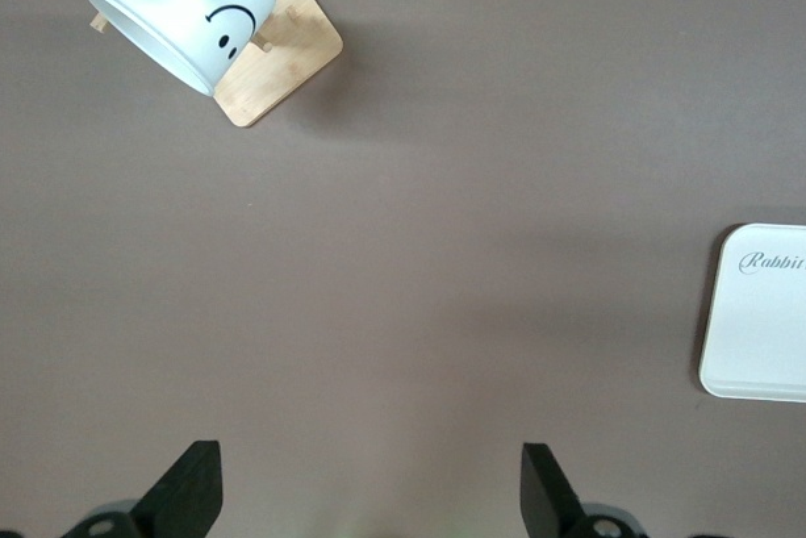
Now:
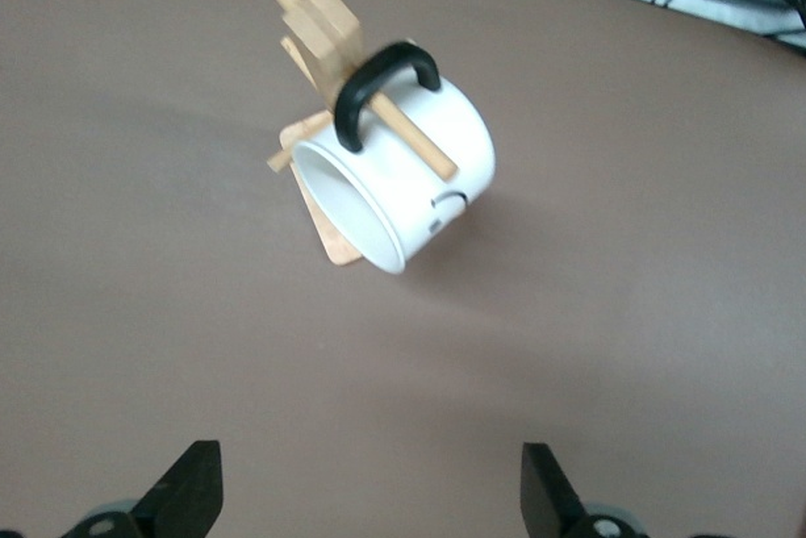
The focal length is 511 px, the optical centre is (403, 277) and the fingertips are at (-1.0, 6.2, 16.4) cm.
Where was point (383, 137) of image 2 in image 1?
out of view
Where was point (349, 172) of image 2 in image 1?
[122, 5]
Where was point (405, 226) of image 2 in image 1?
[188, 46]
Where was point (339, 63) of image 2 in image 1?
out of view
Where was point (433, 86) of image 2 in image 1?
out of view
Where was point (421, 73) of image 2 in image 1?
out of view
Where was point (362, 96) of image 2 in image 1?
out of view
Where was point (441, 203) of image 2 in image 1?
[215, 17]
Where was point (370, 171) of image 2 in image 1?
[139, 0]
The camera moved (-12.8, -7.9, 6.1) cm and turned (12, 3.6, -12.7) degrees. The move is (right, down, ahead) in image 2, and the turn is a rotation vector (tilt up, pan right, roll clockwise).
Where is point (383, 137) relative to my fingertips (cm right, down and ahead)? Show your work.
Same point in image 1: out of view, so can't triangulate
Depth by eye ~ 26.4 cm
Right of the camera = (x - centre x) * depth / focal length = (383 - 403) * 26.4 / 511 = -1.0 cm
Down from the camera = (y - centre y) * depth / focal length = (137 - 277) * 26.4 / 511 = -7.2 cm
Offset = (right, down, depth) - fingertips = (-1.0, -7.2, 26.4) - (-1.0, 6.2, 16.4) = (0.0, -13.4, 10.0) cm
Is that point where the fingertips would close? no
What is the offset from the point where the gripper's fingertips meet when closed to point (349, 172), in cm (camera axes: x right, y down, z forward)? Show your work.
Same point in image 1: (122, 5)
Lens distortion: small
Without the rotation = (122, 5) rotated by (-12, -3.6, 12.7) degrees = (160, 70)
Shift in x = 160 - 349 = -189 px
Pixels from centre = 160 - 403 = -243 px
Depth = (focal length * move right - pixels from centre * move ahead) / shift = (511 * (-12.8) - (-243) * 6.1) / (-189) = (-6540.8 - (-1482.3)) / (-189) = -5058.5 / (-189) = 26.8 cm
Right of the camera = (x - centre x) * depth / focal length = (349 - 403) * 26.8 / 511 = -2.8 cm
Down from the camera = (y - centre y) * depth / focal length = (172 - 277) * 26.8 / 511 = -5.5 cm
Offset = (right, down, depth) - fingertips = (-2.8, -5.5, 26.8) - (-1.0, 6.2, 16.4) = (-1.8, -11.7, 10.4) cm
Is that point where the fingertips would close? no
